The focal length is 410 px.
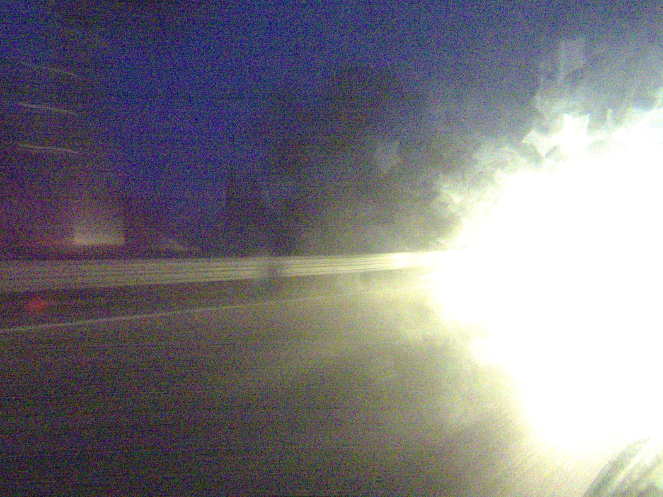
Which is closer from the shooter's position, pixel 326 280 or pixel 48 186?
pixel 48 186

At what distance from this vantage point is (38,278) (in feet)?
32.4

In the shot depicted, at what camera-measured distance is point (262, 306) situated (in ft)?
33.4

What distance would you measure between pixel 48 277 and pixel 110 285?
1496 mm

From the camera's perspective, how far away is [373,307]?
10134 millimetres

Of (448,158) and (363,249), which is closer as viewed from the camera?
(363,249)

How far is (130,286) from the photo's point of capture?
12537mm

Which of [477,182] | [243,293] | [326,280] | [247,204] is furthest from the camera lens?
[247,204]

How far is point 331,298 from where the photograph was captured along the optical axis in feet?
38.1

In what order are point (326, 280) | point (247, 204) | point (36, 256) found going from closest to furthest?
point (36, 256), point (326, 280), point (247, 204)

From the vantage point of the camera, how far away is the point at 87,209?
1231cm

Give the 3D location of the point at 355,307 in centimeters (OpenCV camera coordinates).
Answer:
(58, 136, 994)

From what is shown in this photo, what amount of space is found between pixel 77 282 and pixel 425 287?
36.4ft

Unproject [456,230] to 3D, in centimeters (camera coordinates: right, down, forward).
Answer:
(931, -126, 3134)

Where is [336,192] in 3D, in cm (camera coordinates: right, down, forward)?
(37, -410, 3164)

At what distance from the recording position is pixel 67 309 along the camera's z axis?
32.7 ft

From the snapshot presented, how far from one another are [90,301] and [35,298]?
142 centimetres

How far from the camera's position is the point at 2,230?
26.4 m

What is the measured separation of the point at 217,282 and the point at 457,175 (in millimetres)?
22392

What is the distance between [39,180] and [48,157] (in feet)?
2.95

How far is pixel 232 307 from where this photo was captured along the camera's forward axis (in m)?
9.97

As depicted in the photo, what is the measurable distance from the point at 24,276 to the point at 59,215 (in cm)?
266

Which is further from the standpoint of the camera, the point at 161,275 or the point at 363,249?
the point at 363,249
